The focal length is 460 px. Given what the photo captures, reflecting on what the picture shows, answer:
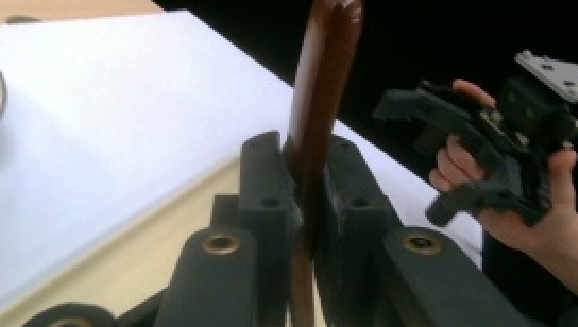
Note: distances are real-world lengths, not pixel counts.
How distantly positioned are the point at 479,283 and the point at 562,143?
36.8 cm

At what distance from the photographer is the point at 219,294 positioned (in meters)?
0.06

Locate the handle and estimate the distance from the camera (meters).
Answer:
(321, 88), 0.080 meters

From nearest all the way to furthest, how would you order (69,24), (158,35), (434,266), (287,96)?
(434,266), (69,24), (158,35), (287,96)

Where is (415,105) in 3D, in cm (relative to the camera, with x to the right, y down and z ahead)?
(10.2, -4.8, 38.3)

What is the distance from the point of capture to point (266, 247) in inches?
3.03

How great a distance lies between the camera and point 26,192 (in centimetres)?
27.5

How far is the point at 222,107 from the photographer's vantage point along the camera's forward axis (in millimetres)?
495

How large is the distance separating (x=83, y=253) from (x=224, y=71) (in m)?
0.36

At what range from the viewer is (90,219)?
0.29 meters

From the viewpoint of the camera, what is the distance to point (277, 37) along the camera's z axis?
1.38 meters

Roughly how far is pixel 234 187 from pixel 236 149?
0.07m

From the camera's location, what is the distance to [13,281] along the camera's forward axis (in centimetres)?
23.1

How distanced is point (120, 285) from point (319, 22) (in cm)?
22.9

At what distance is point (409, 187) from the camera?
1.916 ft

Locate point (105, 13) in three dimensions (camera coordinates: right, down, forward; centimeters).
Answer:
(-23.6, -19.2, 56.6)

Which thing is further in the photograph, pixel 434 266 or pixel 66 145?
pixel 66 145

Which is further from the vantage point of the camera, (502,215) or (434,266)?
(502,215)
